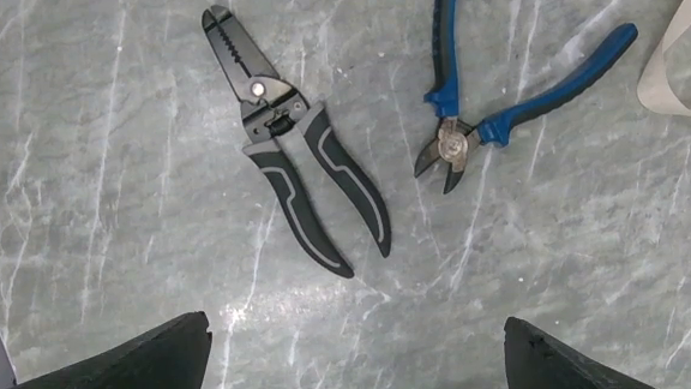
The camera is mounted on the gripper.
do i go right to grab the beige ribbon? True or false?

true

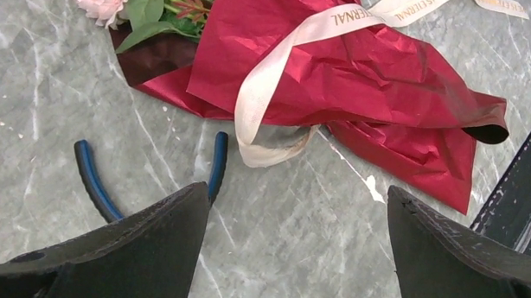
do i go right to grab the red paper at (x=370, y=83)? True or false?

true

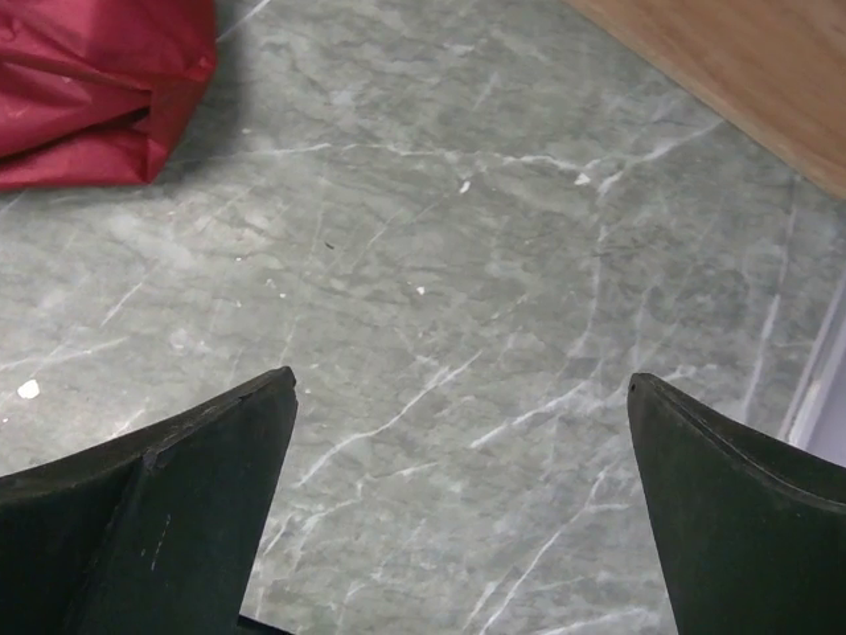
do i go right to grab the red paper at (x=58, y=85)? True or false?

false

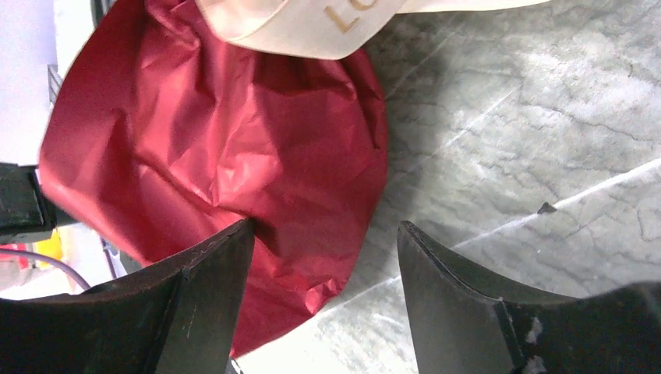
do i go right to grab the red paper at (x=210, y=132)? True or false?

false

